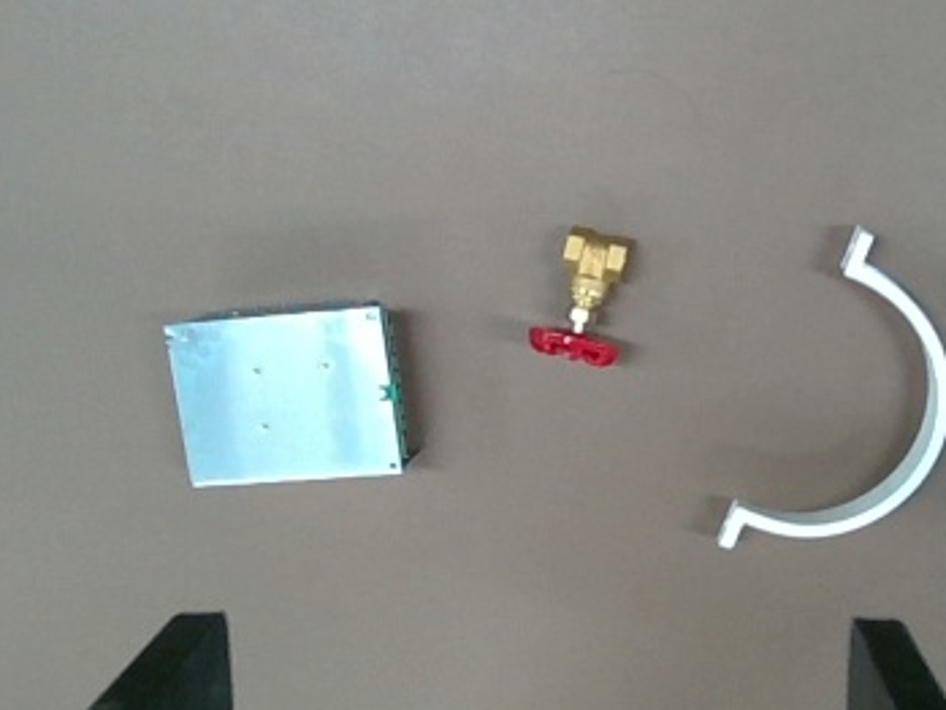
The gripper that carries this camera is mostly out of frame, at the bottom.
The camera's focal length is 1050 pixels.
I want to touch the brass valve near [592, 256]. How should I move, in my own frame, in cm? A rough figure will do. Format: JSON Use signs: + is left and up and forward.
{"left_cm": 0, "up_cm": 4, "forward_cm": 43}
